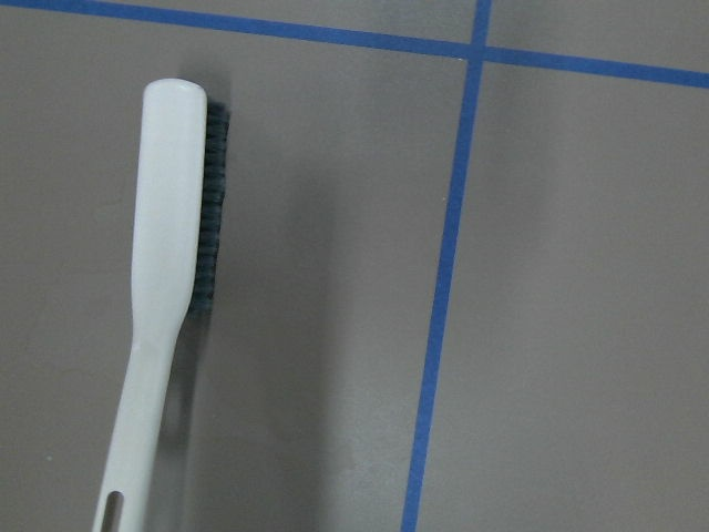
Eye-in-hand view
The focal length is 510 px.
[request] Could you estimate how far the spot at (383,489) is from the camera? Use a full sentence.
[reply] The estimated depth of the spot at (383,489) from the camera is 35.0 cm.
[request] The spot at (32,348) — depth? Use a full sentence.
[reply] Measured from the camera, the spot at (32,348) is 36.5 cm away.
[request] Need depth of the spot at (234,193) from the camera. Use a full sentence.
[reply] Along the camera's viewing axis, the spot at (234,193) is 35.3 cm out.
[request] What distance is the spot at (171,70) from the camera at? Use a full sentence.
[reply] Seen from the camera, the spot at (171,70) lies at a depth of 35.6 cm.
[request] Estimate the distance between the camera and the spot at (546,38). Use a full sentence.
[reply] The distance from the camera to the spot at (546,38) is 33.9 cm.
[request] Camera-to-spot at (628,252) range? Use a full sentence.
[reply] The spot at (628,252) lies at roughly 33.8 cm from the camera.
